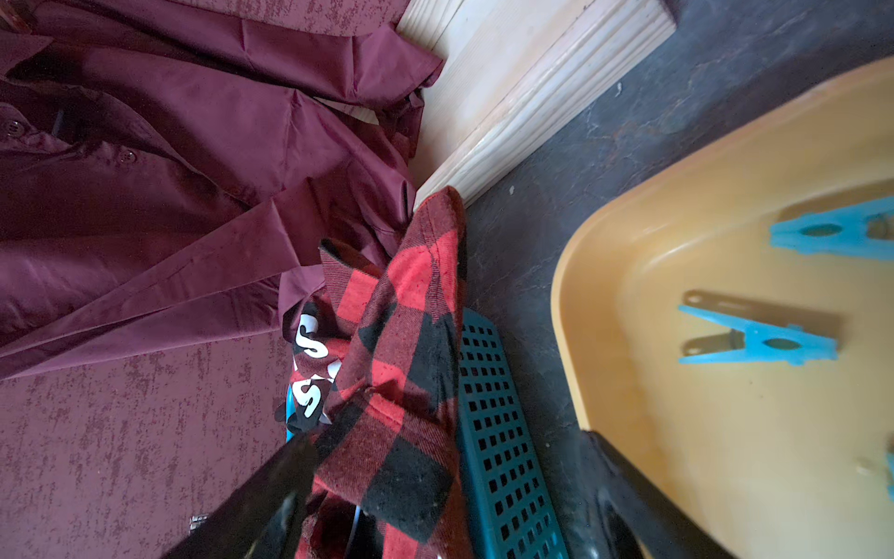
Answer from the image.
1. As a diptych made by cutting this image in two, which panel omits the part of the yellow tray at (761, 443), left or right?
left
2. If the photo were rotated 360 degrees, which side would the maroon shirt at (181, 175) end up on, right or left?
left
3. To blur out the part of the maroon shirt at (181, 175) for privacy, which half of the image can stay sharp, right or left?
right
